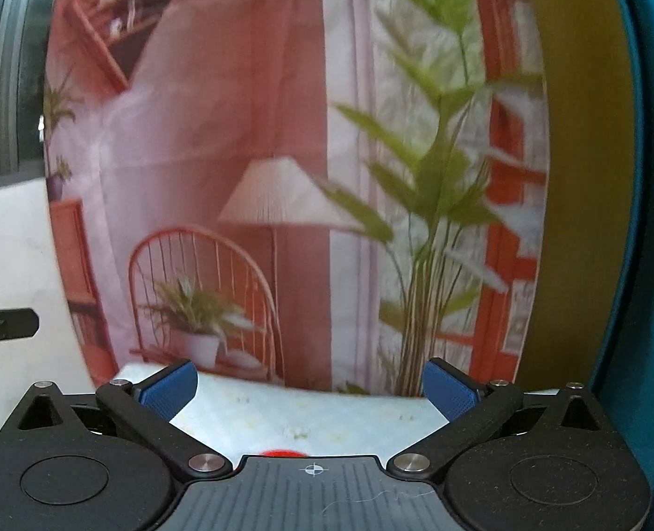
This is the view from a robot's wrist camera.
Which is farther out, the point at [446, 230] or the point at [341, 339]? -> It's the point at [341, 339].
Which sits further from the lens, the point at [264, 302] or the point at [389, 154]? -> The point at [264, 302] is the more distant one.
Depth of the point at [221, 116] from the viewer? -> It's about 61.4 centimeters away.
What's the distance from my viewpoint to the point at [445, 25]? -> It's 47.7 centimeters away.
